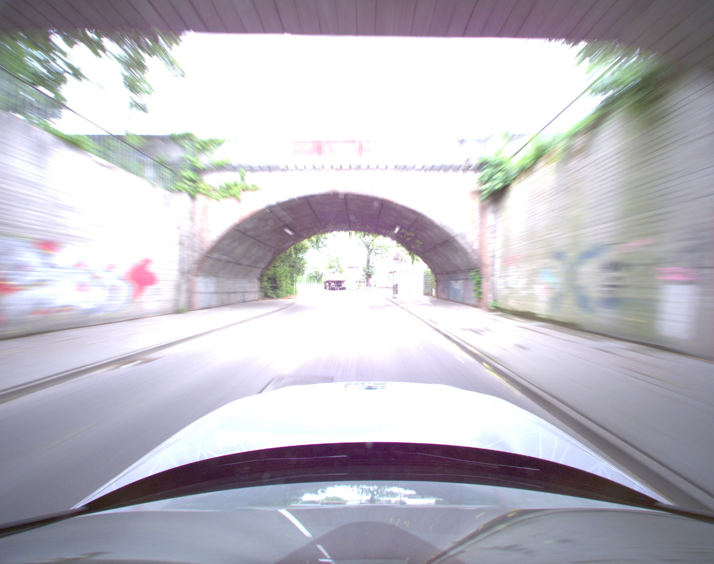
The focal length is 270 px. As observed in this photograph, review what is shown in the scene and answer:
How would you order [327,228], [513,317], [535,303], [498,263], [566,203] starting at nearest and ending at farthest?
[566,203], [535,303], [513,317], [498,263], [327,228]

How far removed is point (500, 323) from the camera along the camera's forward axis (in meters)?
8.38

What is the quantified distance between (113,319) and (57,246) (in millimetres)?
2753

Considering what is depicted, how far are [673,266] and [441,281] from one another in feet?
48.8

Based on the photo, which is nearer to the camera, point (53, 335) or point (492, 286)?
point (53, 335)

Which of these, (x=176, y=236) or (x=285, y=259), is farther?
(x=285, y=259)

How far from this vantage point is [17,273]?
6600 millimetres

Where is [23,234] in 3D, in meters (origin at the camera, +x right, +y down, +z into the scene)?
(-8.55, -1.14, 6.74)

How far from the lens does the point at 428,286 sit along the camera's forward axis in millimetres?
24581

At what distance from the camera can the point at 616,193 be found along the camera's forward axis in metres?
6.24

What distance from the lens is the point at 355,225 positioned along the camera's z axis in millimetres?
19033

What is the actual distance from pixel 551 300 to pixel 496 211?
533cm

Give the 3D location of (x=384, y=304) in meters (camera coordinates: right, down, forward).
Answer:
(1.48, 1.55, 17.56)

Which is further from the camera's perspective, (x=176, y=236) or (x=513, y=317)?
(x=176, y=236)

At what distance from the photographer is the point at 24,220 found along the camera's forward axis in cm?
680

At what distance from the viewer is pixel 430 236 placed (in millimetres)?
14818

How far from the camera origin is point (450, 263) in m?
15.9

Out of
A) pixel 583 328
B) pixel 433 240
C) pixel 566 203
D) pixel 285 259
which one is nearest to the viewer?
pixel 583 328

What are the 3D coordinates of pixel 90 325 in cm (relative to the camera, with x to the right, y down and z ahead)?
(-844, 139, 829)

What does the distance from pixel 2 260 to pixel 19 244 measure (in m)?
0.54

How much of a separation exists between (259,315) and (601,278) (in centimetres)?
1215

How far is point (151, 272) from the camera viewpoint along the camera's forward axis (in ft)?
35.4

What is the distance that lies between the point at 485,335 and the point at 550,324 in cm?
277
